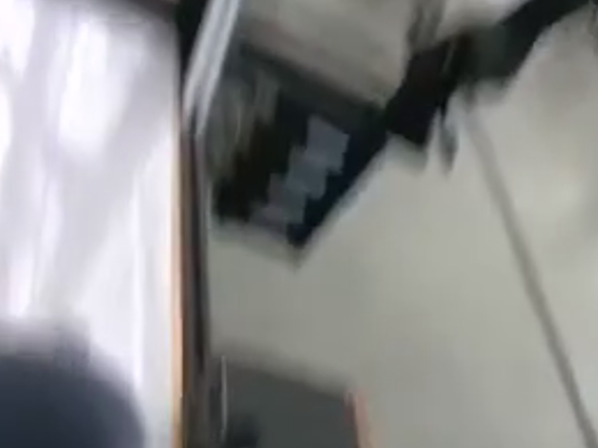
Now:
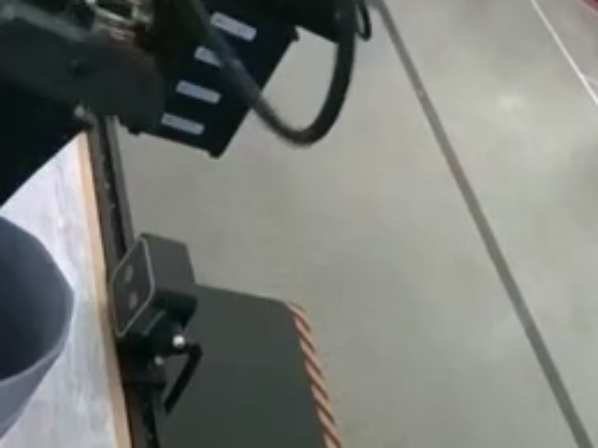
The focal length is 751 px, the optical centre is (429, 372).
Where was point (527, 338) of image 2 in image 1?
[583, 437]
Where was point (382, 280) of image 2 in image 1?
[442, 369]
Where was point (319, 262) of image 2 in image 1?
[383, 346]
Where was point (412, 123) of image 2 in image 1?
[485, 217]
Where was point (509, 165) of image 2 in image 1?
[577, 262]
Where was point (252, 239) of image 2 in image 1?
[321, 319]
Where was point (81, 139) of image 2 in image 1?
[175, 256]
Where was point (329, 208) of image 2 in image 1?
[397, 295]
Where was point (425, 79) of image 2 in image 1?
[502, 175]
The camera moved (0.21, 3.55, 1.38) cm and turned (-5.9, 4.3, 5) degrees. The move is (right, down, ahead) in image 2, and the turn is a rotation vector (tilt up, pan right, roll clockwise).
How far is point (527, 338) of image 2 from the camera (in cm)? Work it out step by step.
Same point in image 1: (583, 437)
Lens distortion: small
Without the rotation = (583, 437) rotated by (5.9, -4.3, -5) degrees = (526, 348)
Parallax in y = 348 - 338 = 10 px
Pixels from centre = 348 - 372 = -24 px
Depth = (focal length * move down - pixels from centre * move ahead) / parallax = (751 * 3.55 - (-24) * 1.38) / 10 = (2666.05 - (-33.12)) / 10 = 2699.17 / 10 = 269.9 cm
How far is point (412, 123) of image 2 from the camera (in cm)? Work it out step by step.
Same point in image 1: (485, 217)
Lens distortion: small
Without the rotation = (485, 217) rotated by (5.9, -4.3, -5) degrees = (412, 133)
Parallax in y = 133 - 123 = 10 px
Pixels from centre = 133 - 372 = -239 px
Depth = (focal length * move down - pixels from centre * move ahead) / parallax = (751 * 3.55 - (-239) * 1.38) / 10 = (2666.05 - (-329.82)) / 10 = 2995.87 / 10 = 299.6 cm
